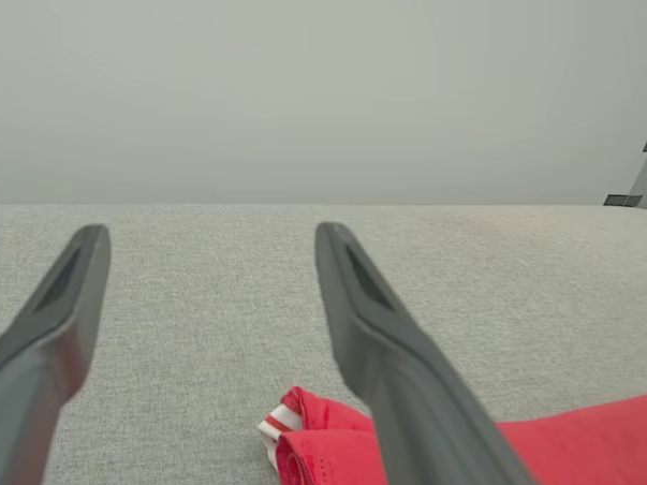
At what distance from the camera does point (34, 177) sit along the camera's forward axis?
642mm

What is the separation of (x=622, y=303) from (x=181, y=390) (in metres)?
0.355

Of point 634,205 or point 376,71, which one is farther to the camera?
point 634,205

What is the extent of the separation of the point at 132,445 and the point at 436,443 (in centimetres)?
21.2

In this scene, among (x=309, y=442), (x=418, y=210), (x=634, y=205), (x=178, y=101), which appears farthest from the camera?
(x=634, y=205)

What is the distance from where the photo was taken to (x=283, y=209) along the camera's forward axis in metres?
0.515

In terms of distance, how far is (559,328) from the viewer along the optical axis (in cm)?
40.9

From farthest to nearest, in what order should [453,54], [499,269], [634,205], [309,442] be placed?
[634,205] → [453,54] → [499,269] → [309,442]

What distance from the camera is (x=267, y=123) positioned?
702 mm

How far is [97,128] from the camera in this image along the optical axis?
0.631 m

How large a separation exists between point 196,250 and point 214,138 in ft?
1.079

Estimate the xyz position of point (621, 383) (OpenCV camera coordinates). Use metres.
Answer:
(0.178, 0.085, 0.373)

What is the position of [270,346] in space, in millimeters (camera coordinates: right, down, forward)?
(-32, 62, 322)

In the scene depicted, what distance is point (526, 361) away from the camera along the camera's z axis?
0.369 metres

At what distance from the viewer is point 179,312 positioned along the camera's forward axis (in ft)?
1.076

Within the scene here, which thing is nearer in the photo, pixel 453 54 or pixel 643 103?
pixel 453 54

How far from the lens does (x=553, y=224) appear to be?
60.0 cm

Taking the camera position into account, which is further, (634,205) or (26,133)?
(634,205)

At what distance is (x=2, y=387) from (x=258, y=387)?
9.39 inches

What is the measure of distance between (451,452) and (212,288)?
0.990 ft

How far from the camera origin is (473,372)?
34.6 cm

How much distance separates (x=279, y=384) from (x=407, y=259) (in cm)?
19.1

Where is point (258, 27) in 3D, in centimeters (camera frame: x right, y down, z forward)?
(-7.7, -26.4, 62.7)
